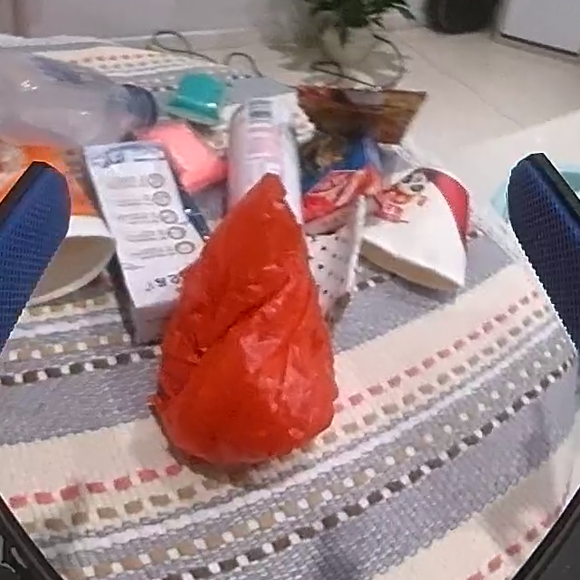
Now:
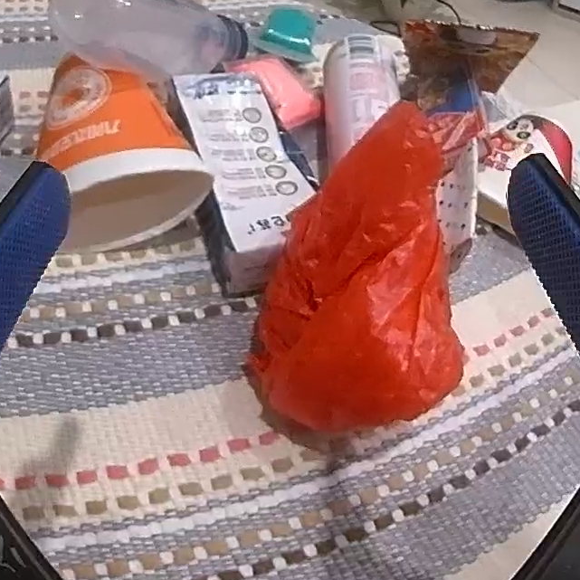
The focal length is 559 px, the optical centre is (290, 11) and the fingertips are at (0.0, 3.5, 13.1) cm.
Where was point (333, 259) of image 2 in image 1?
[212, 314]
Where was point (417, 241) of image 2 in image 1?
[286, 298]
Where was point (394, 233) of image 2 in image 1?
[260, 293]
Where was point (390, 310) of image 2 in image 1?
[261, 359]
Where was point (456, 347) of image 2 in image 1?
[328, 391]
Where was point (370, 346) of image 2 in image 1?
[243, 390]
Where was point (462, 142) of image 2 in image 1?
[352, 199]
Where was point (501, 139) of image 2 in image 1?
[396, 193]
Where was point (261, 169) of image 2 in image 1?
[162, 231]
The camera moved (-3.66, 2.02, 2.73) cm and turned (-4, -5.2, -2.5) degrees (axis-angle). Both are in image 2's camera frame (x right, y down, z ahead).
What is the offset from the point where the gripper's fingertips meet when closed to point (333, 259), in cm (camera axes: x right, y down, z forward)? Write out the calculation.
In image 1: (212, 314)
Lens distortion: too large to triangulate
Depth: about 20.3 cm
Right of the camera: about 1.7 cm
Down from the camera: about 9.7 cm
Offset = (right, down, depth) - fingertips = (1.7, 9.7, 20.3) - (0.0, 3.5, 13.1) = (1.7, 6.2, 7.2) cm
Would the fingertips close on that exact spot? no
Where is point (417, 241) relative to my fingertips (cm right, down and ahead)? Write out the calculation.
In image 1: (286, 298)
Lens distortion: too large to triangulate
Depth: about 20.3 cm
Right of the camera: about 5.0 cm
Down from the camera: about 9.1 cm
Offset = (right, down, depth) - fingertips = (5.0, 9.1, 20.3) - (0.0, 3.5, 13.1) = (5.0, 5.6, 7.2) cm
Would the fingertips close on that exact spot? no
